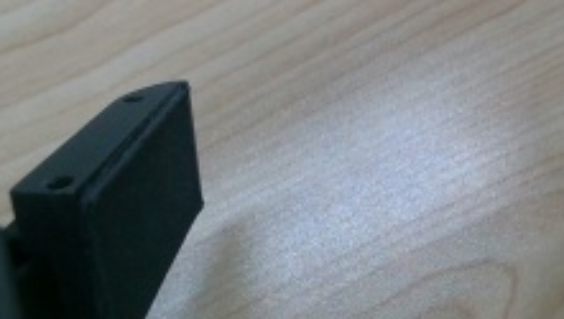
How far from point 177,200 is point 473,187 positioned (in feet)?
0.213

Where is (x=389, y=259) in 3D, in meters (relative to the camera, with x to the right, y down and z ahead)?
(0.023, 0.021, 0.118)

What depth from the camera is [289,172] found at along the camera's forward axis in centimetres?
12.9

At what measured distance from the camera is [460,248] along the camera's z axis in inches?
4.58

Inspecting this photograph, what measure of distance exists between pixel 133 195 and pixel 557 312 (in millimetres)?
85

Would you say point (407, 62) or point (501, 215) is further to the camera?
point (407, 62)

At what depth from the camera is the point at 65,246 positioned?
0.075 m

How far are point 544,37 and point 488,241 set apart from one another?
0.060 meters

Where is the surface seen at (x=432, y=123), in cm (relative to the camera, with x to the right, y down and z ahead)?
(3.6, -0.9, 13.0)

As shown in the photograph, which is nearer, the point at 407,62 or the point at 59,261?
the point at 59,261

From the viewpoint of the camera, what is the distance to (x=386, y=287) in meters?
0.115

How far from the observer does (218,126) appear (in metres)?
0.137

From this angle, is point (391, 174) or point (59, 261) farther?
point (391, 174)

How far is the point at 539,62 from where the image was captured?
0.134 metres

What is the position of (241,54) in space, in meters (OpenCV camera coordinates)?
(-0.010, -0.027, 0.145)

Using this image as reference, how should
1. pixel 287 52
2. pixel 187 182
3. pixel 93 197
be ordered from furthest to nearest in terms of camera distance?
pixel 287 52 > pixel 187 182 > pixel 93 197

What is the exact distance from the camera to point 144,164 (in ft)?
0.285

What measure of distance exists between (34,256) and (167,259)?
2.4 centimetres

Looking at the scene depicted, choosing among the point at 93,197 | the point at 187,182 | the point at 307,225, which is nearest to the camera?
the point at 93,197

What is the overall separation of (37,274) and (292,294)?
0.054m

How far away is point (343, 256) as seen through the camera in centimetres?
11.9

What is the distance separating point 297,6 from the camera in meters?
0.150
